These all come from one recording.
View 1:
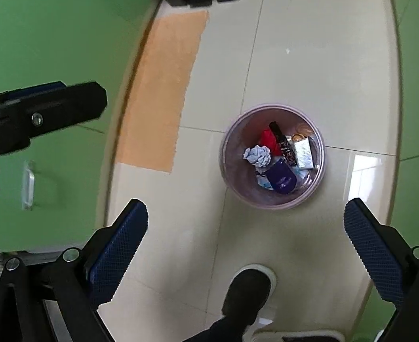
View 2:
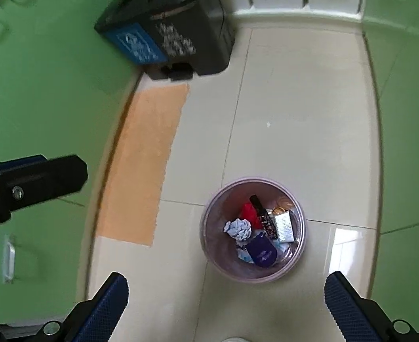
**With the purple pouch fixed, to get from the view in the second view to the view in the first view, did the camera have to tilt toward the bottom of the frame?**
yes

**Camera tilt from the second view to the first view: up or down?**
down

